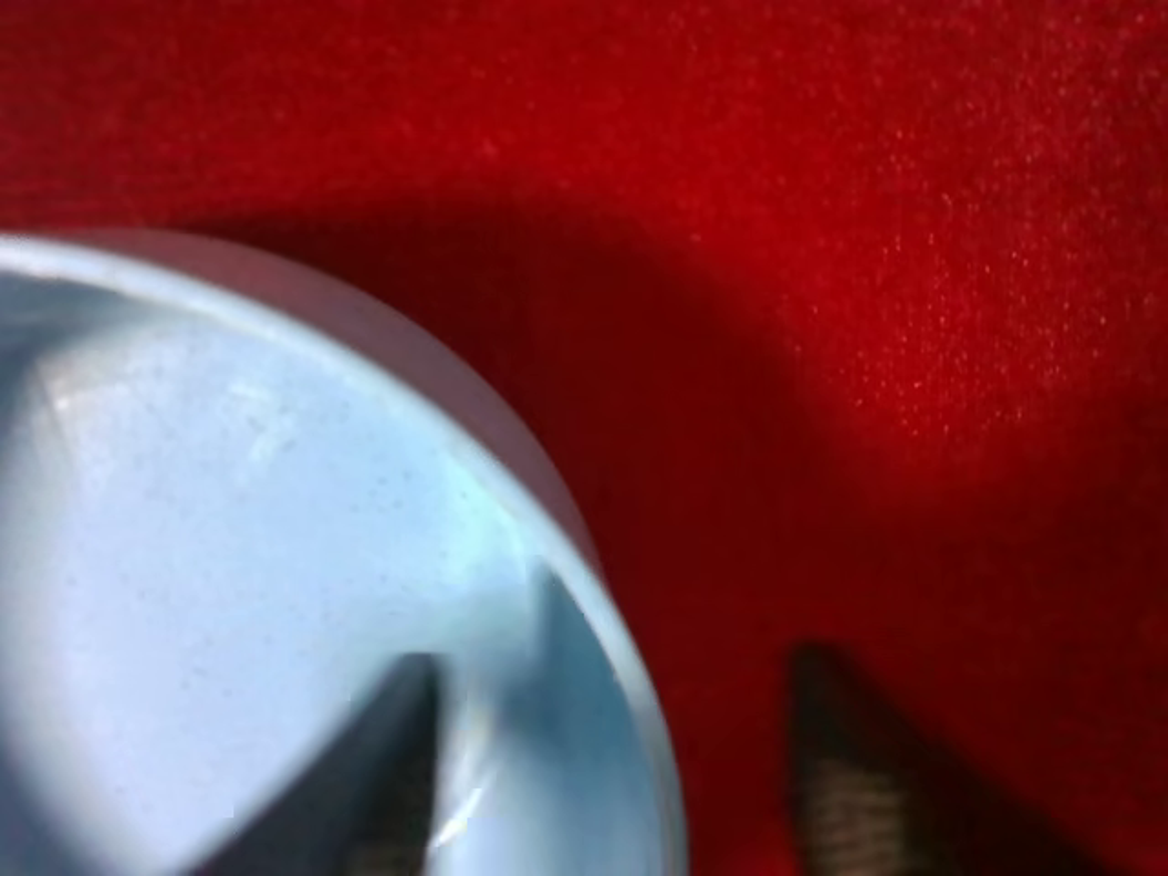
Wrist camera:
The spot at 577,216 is 0 mm above the table.
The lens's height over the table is 144 mm.
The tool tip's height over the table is 37 mm.
